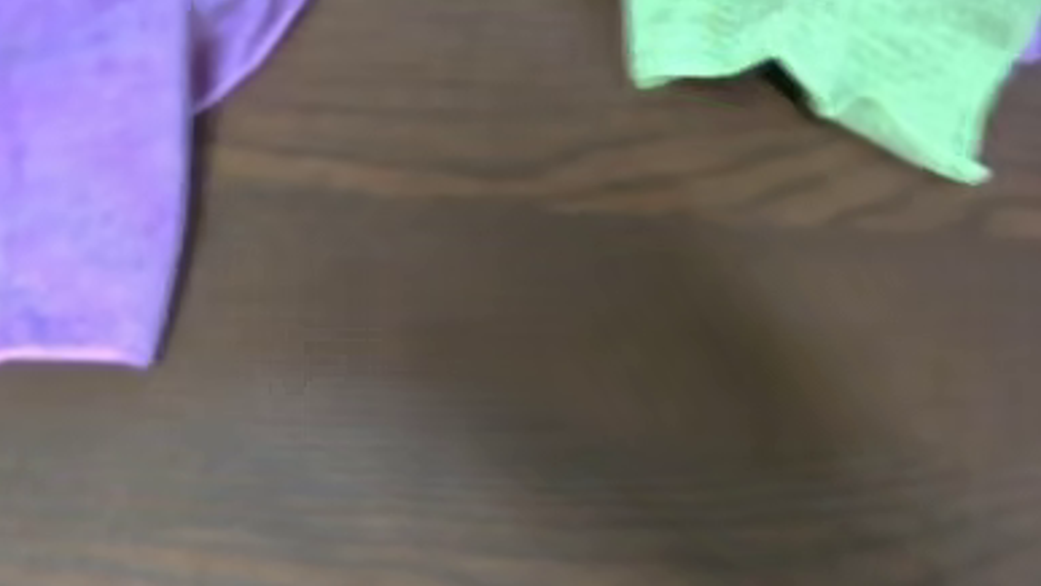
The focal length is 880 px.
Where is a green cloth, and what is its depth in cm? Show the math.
Pixel: (894, 9)
Endpoints: (630, 53), (1018, 53)
Size in pixels = 1018 − 630 = 388 px
True size ≈ 20.0 cm
Depth = focal length × true size ÷ size in pixels = 880 × 20.0 ÷ 388 = 45.4 cm
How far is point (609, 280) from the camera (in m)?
0.398
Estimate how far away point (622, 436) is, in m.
0.372
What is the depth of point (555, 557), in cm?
35.2
